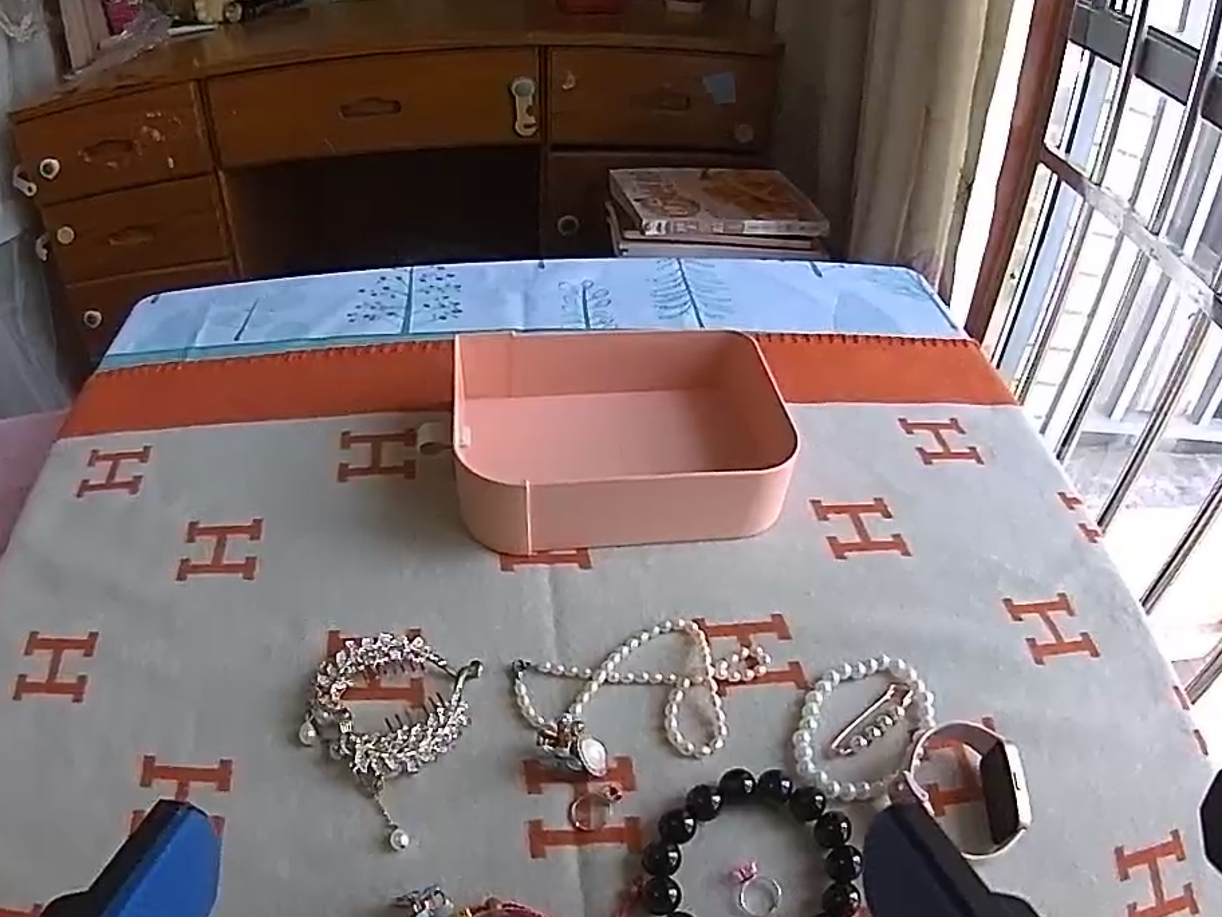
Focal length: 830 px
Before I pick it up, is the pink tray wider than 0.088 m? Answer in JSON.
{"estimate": true}

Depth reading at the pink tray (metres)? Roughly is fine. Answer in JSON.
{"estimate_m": 0.45}

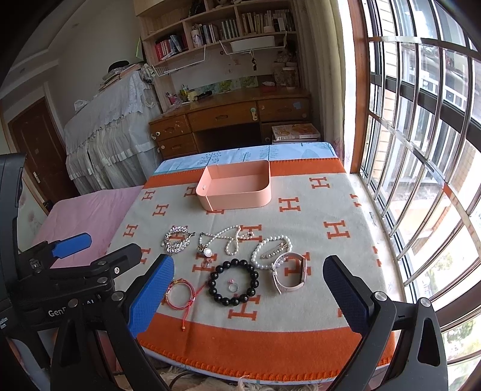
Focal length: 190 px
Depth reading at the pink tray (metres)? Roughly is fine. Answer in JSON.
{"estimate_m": 0.52}

